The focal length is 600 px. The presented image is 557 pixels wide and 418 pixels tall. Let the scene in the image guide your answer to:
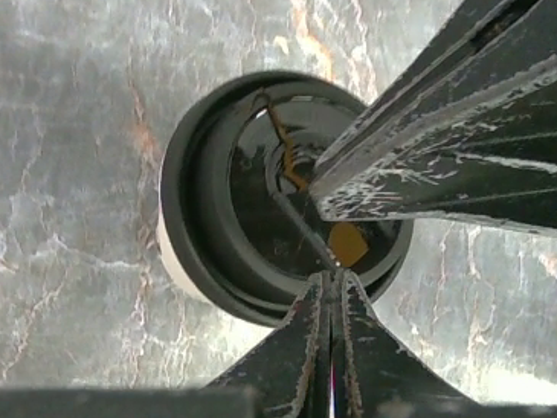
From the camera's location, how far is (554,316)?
367 mm

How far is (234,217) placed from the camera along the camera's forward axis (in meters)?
0.175

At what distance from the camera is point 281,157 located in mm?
186

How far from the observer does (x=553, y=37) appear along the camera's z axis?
0.301 feet

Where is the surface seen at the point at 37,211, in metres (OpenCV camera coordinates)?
(-0.108, 0.001, 0.281)

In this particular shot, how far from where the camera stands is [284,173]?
0.185 m

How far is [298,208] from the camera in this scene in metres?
0.185

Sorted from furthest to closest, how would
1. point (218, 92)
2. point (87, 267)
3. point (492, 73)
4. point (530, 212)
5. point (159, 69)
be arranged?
point (159, 69) > point (87, 267) > point (218, 92) > point (530, 212) > point (492, 73)

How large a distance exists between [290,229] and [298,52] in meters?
0.183

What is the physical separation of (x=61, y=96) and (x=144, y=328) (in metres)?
0.116

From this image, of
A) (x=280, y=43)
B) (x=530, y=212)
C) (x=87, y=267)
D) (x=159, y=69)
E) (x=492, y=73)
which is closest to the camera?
(x=492, y=73)

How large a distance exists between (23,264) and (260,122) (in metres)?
0.148

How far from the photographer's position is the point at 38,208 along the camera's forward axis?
28.2 cm

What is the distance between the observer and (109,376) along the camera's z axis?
27.8 cm

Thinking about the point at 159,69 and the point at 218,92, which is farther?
the point at 159,69

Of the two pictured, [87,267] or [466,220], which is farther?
[87,267]

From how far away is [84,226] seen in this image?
0.286 metres

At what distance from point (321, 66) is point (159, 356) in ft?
0.589

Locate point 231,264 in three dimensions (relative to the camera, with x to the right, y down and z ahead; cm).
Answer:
(-1.4, 1.6, 17.9)

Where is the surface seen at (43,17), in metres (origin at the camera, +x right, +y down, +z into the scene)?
(-0.112, -0.092, 0.297)

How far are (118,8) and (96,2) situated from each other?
1.0cm

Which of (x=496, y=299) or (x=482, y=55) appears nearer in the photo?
(x=482, y=55)

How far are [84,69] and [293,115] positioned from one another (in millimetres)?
152
